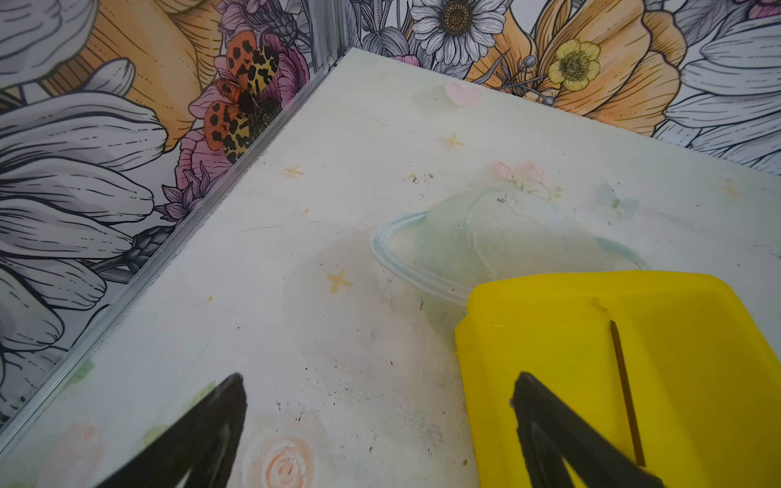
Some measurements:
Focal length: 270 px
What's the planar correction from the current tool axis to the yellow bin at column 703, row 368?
Shift 221 mm right and 72 mm down.
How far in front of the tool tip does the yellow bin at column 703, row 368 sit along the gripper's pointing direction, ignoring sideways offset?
Something like 65 mm.
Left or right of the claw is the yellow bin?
right
